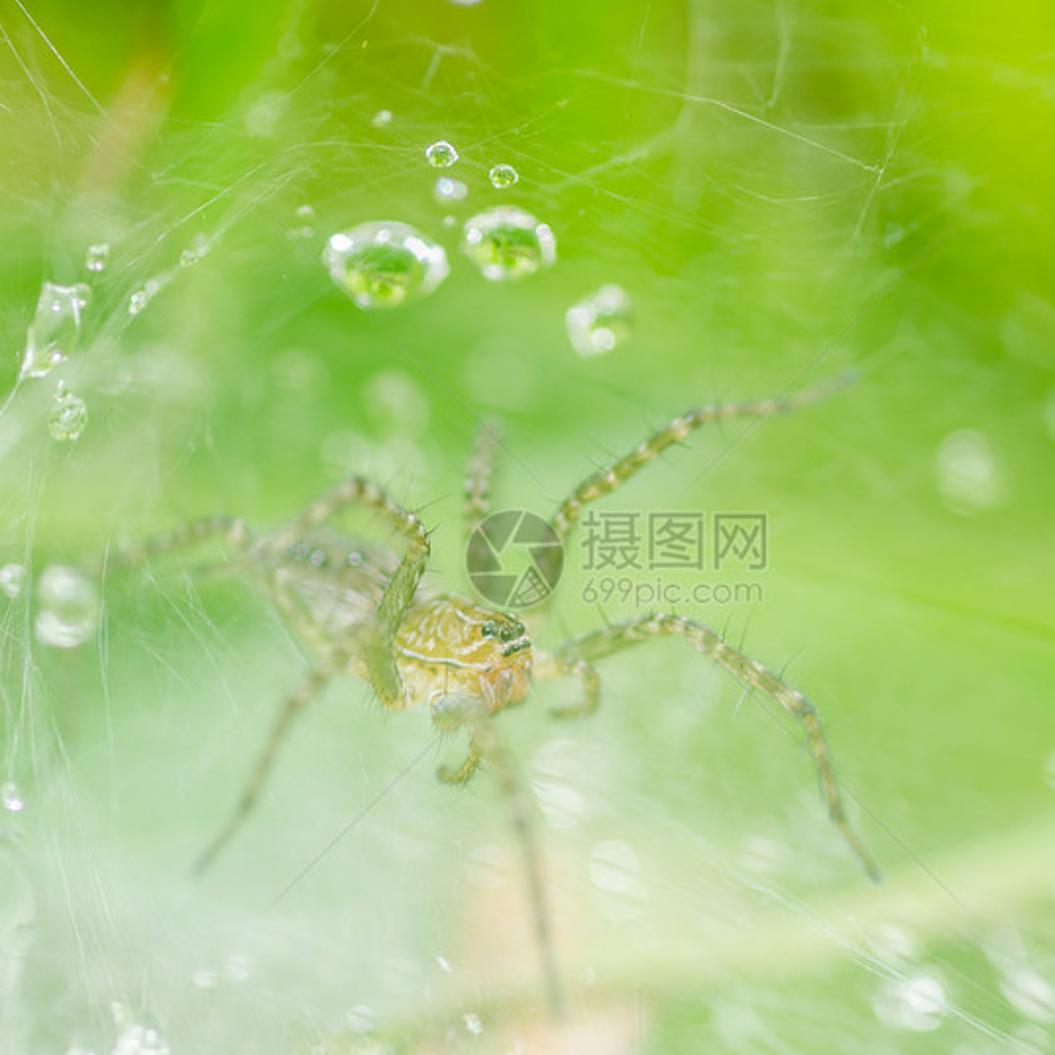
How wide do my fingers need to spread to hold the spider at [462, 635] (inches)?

Approximately 0.8 in.

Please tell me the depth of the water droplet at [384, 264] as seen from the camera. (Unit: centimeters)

It's roughly 4.5 cm from the lens.

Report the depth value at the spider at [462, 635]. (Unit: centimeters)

Maybe 5.0 cm.

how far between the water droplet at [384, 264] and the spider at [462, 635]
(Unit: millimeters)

Roughly 11 mm in a straight line.

